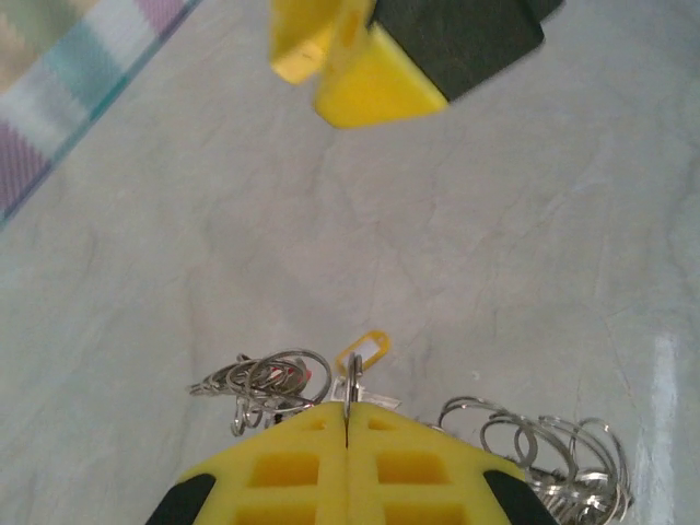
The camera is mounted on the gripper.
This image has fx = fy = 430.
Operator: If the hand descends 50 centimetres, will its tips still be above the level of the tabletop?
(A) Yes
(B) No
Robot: B
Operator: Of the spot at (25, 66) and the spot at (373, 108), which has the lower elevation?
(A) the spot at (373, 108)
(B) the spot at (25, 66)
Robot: B
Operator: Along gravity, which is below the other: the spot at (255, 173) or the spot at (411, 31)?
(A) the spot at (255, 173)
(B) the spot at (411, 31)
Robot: A
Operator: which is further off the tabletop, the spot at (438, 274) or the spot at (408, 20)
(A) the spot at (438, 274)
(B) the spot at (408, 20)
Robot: B
